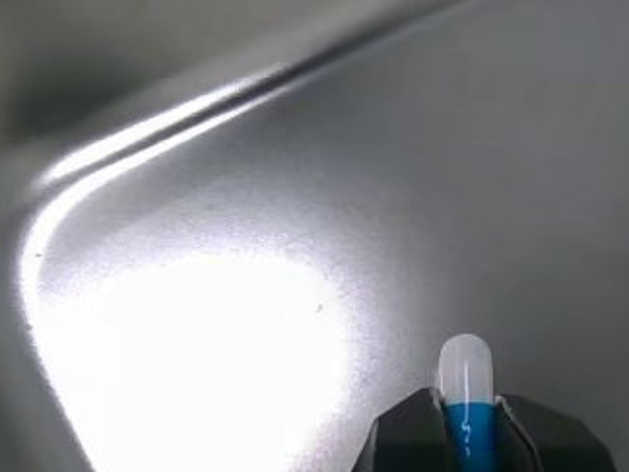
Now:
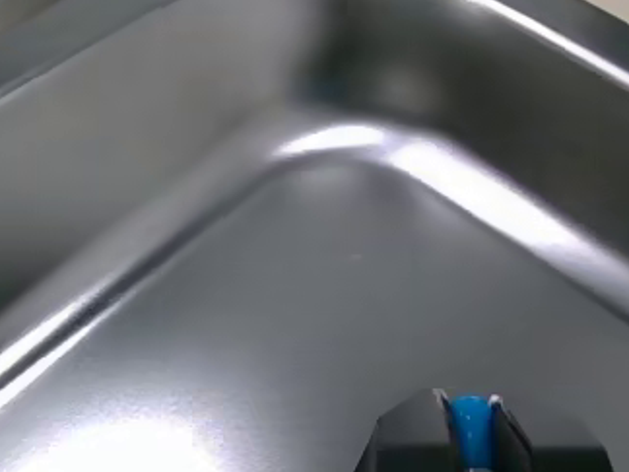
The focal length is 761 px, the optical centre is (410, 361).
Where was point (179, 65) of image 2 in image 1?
out of view
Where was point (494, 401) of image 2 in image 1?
on the gripper
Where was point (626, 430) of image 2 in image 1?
out of view
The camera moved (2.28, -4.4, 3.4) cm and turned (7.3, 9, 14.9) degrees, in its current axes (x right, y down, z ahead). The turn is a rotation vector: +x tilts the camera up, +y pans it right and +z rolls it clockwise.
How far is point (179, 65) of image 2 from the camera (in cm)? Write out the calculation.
Same point in image 1: out of view, so can't triangulate
Depth by eye ≈ 10.9 cm
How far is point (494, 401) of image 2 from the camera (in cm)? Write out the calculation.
Same point in image 1: it moves with the camera, so can't triangulate
Depth by eye ≈ 10.6 cm
